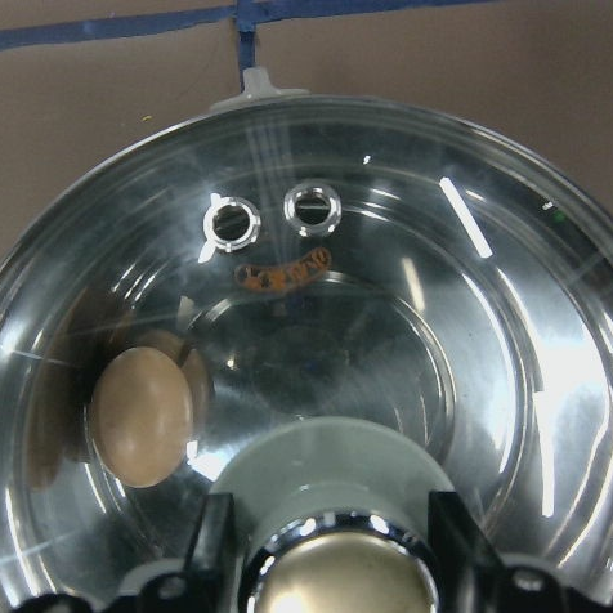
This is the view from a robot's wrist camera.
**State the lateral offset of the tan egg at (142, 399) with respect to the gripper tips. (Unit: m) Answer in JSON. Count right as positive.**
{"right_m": -0.07}

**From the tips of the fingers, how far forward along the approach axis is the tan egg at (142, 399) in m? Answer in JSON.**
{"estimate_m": 0.08}

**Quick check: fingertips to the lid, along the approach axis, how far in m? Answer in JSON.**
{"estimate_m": 0.10}

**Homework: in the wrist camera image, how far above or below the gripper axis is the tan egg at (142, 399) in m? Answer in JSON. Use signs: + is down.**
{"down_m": -0.01}

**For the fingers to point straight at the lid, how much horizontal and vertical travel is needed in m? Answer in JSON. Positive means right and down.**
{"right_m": 0.00, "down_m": -0.07}

